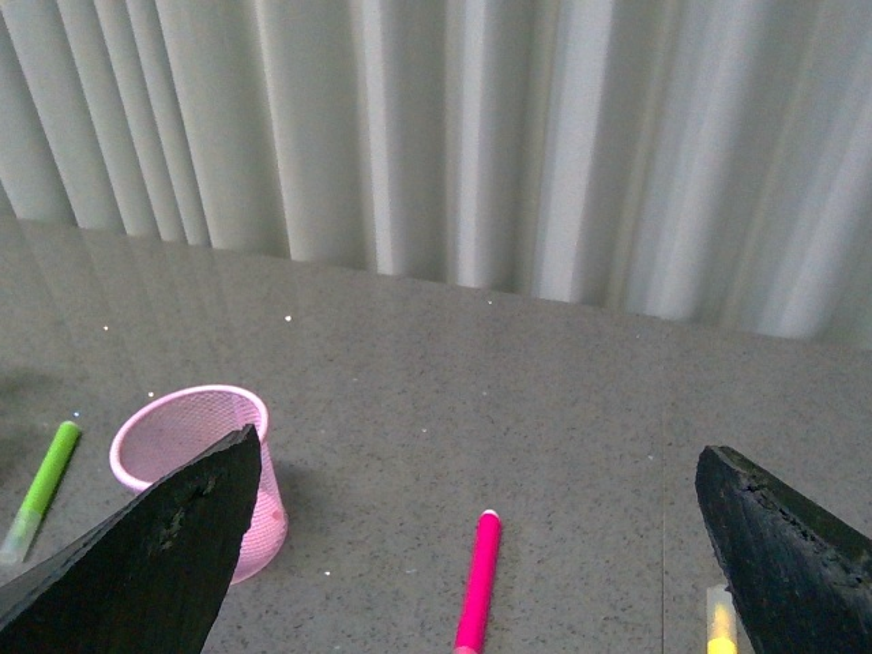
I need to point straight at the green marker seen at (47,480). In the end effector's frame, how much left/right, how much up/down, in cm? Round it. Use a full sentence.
Aligning the claw with the green marker seen at (47,480) in the end effector's frame takes 31 centimeters left and 23 centimeters down.
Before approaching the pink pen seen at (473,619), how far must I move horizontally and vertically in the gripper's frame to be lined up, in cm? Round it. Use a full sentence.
Aligning the claw with the pink pen seen at (473,619) in the gripper frame takes 1 centimeter right and 24 centimeters down.
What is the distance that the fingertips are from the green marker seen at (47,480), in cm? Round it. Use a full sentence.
From the end effector fingertips to the green marker seen at (47,480) it is 45 centimeters.
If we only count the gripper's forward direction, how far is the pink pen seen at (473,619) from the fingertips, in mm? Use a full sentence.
For the fingertips to be even with the pink pen seen at (473,619), the arm must advance 116 millimeters.
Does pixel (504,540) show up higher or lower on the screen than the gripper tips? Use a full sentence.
Pixel (504,540) is lower in the camera image.
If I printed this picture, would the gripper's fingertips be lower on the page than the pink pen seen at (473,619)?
No.
